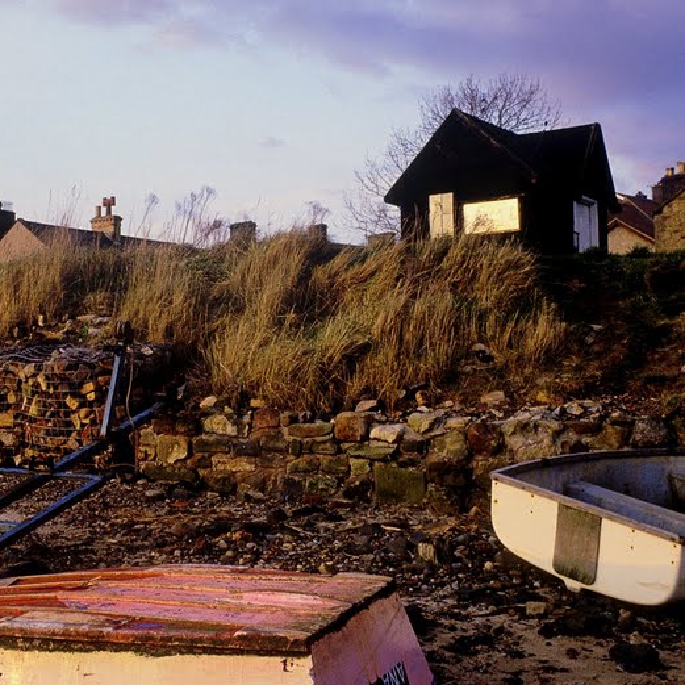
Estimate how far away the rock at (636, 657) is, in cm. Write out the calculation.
Opposite edges: (609, 656), (660, 658)
True size ≈ 23.5 cm
Size in pixels = √((660 - 609)² + (658 - 656)²) = 51 px
Focal length ≈ 860 px
Distance from the camera = focal length · true size / size in pixels = 860 · 23.5 / 51 = 396.3 cm
